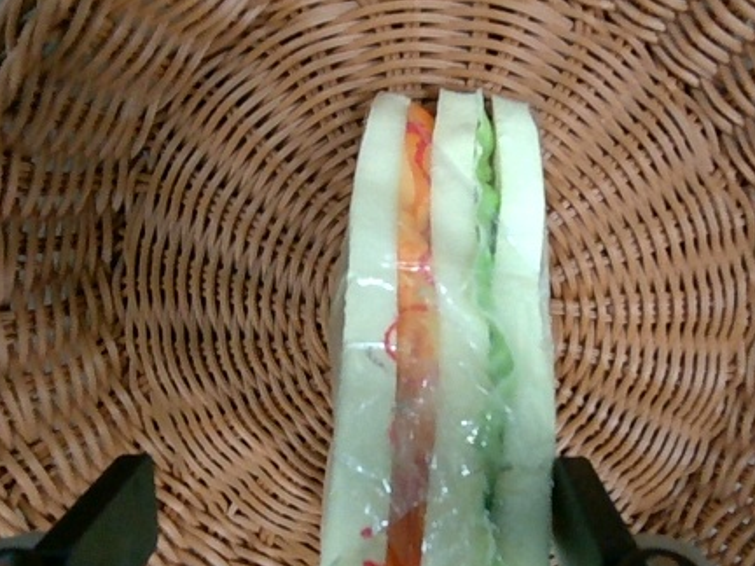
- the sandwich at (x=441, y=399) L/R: right
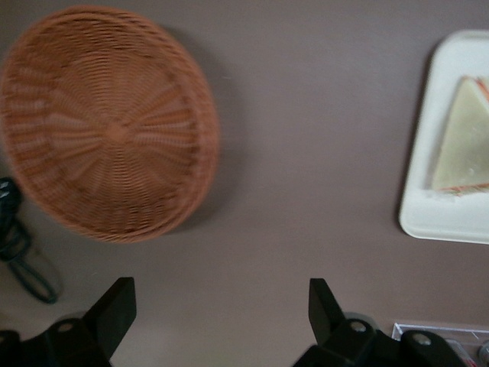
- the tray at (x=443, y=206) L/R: right
